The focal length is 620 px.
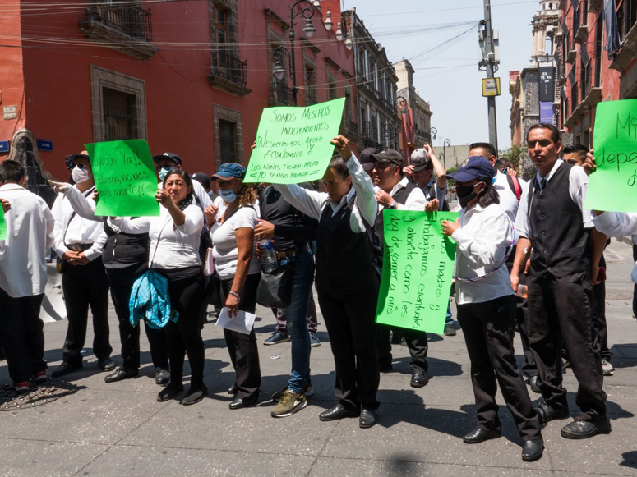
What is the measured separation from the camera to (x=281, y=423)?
4.13m

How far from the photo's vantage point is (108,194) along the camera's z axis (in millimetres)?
4639

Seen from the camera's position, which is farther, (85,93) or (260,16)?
(260,16)

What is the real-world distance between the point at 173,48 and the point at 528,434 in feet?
47.0

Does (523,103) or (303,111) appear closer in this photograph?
(303,111)

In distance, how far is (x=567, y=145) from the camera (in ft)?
16.5

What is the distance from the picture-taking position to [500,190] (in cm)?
451

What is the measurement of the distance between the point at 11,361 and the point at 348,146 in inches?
126

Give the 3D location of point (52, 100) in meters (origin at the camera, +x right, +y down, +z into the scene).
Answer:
(-4.87, -2.53, 11.76)

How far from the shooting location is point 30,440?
401 cm

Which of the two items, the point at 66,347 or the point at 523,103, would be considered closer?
the point at 66,347

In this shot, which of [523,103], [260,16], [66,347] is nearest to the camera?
[66,347]

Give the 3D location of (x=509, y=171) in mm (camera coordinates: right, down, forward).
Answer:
(2060, -719, 6638)

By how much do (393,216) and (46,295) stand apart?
3726 mm

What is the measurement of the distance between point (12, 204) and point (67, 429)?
72.4 inches

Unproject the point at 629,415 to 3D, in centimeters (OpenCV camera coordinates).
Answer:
(202, 116, 396)

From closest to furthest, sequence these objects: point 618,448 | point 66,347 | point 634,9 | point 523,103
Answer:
1. point 618,448
2. point 66,347
3. point 634,9
4. point 523,103

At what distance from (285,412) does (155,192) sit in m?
1.81

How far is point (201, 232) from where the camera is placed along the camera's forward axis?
5.09 meters

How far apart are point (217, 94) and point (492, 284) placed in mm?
15733

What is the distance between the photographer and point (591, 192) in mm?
2857

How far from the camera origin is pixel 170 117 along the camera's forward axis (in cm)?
1557

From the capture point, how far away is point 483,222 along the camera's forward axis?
3.39 m
